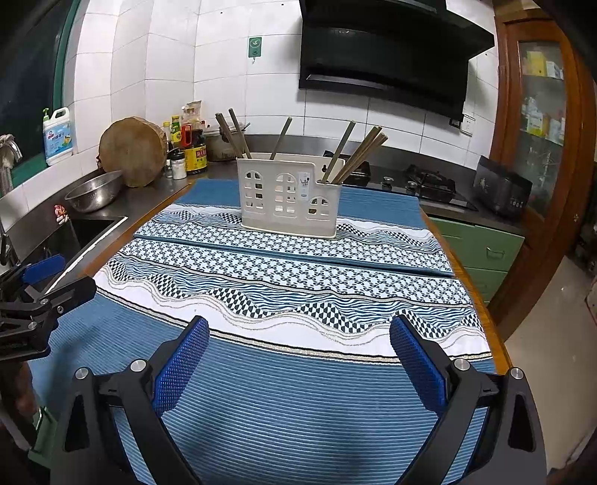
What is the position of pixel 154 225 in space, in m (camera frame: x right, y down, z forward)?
(-0.332, -0.066, 0.458)

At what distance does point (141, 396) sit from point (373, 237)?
17.70 inches

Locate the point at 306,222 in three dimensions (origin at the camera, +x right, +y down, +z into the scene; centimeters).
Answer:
(1.8, -5.8, 42.3)

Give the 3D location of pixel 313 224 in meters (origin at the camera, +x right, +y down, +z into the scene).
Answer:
(0.030, -0.055, 0.424)

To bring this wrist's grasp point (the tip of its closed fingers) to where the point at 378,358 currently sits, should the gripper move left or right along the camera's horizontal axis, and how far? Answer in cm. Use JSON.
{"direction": "right", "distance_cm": 9.3}

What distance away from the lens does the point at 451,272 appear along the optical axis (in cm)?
35.4

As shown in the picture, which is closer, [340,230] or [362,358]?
[362,358]

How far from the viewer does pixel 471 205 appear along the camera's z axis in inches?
30.78

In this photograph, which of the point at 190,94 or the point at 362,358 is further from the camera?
the point at 190,94

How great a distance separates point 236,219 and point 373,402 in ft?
1.40

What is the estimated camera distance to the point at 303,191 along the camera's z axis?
0.39 metres

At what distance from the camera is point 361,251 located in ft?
1.32

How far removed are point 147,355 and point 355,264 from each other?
0.34 meters

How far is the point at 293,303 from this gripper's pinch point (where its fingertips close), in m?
0.18

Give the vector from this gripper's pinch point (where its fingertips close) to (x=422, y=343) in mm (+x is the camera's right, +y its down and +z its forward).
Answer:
(50, 0, -49)

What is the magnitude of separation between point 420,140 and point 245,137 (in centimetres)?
96.8

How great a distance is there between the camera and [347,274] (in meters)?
0.36

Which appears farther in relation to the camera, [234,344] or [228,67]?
[228,67]

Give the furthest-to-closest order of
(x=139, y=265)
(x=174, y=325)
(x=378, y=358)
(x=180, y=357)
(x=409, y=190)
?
(x=409, y=190) → (x=139, y=265) → (x=174, y=325) → (x=378, y=358) → (x=180, y=357)

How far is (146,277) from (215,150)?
858 mm

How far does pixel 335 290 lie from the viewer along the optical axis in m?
0.32

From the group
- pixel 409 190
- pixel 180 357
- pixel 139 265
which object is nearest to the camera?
pixel 180 357

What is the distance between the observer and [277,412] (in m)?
0.18

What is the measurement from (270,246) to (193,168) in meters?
0.68

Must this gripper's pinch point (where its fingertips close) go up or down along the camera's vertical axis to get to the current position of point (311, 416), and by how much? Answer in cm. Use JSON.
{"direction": "down", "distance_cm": 12.0}

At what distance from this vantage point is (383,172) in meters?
1.01

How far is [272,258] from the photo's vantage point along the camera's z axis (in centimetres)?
38.3
